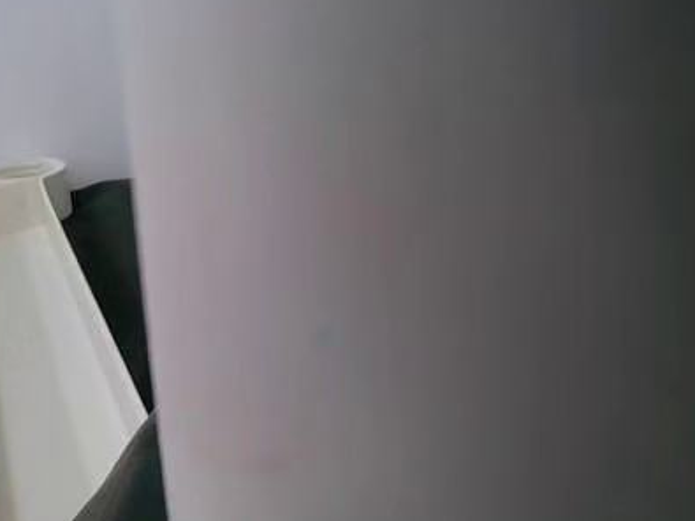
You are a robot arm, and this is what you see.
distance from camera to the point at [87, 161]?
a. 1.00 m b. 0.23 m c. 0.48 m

c. 0.48 m

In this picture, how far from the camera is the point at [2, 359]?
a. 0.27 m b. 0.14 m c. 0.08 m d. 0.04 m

a. 0.27 m

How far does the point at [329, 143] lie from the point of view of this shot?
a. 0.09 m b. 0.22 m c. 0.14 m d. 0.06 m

d. 0.06 m

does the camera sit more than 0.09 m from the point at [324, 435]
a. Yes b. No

b. No

